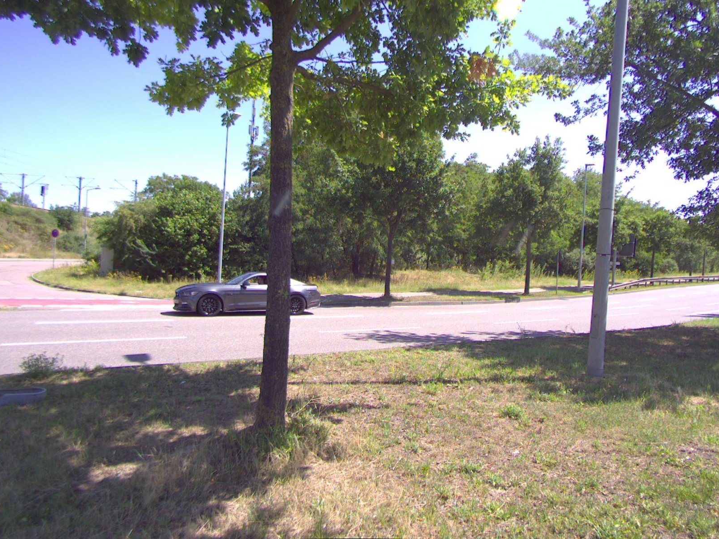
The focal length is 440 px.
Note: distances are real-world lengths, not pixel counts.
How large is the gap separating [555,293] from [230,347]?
79.0 feet

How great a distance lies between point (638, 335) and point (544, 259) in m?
38.1

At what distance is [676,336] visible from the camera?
9.62 metres

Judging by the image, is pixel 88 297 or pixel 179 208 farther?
pixel 179 208

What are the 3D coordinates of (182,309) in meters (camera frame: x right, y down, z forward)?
(-5.62, 1.21, 14.04)

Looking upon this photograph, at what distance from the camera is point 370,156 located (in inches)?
174

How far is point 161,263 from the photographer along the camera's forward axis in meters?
25.8

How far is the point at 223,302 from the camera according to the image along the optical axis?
13539mm

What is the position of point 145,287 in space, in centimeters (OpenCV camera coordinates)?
(-1060, 85, 2188)

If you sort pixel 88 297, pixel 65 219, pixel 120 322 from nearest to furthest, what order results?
pixel 120 322
pixel 88 297
pixel 65 219

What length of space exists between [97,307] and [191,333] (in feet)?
22.1

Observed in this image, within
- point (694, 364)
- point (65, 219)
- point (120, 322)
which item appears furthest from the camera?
point (65, 219)

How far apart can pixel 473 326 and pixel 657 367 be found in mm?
5164

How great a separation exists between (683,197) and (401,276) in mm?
25072

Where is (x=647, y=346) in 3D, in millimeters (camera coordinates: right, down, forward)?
(5466, 1401, 8402)

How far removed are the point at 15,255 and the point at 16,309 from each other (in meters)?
39.0

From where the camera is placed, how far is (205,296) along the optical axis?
521 inches

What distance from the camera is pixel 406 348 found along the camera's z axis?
23.9ft

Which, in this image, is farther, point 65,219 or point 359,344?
point 65,219

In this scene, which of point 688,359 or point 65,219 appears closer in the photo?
point 688,359

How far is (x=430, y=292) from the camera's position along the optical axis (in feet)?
78.4

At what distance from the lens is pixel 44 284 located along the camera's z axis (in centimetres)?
2255

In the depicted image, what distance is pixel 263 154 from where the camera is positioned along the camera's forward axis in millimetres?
3277
